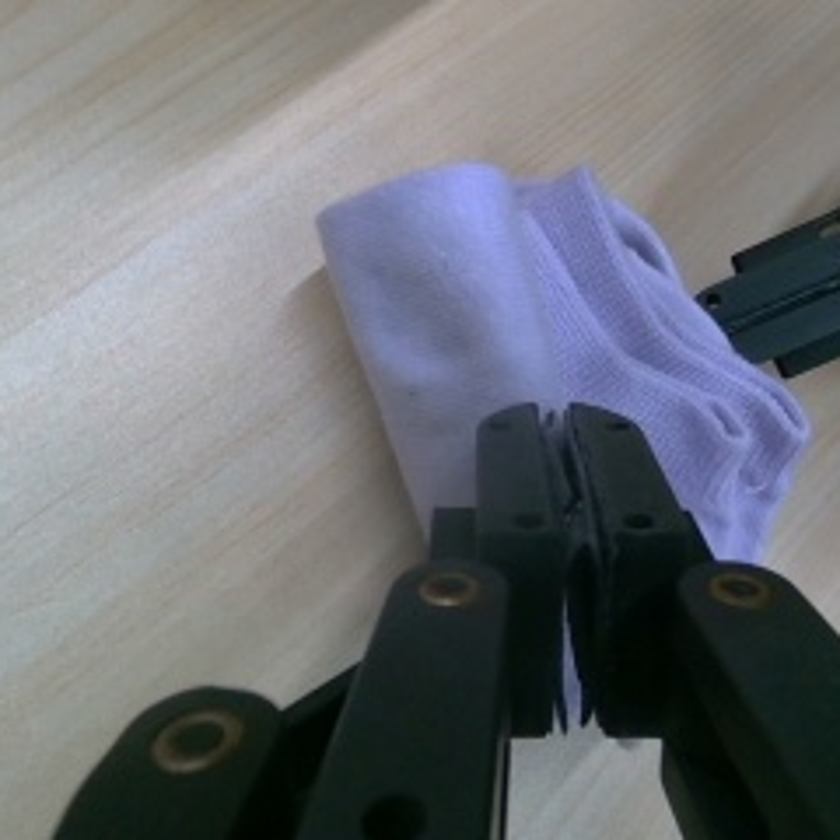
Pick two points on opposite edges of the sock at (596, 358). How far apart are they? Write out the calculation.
Actual size: about 7.3 cm
Edges: (351, 334), (773, 376)
Size in the image = sqrt((773 - 351)^2 + (376 - 334)^2) = 424 px
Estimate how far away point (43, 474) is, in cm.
12.5
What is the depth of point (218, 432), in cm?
13.6
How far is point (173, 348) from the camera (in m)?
0.14
